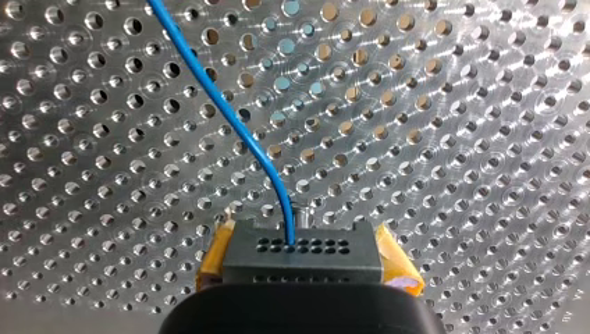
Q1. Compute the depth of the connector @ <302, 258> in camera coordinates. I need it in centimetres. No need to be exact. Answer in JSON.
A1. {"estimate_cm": 11}

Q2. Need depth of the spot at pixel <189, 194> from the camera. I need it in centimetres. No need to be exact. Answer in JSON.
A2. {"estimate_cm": 26}

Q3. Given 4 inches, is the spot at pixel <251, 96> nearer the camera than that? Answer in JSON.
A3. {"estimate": false}

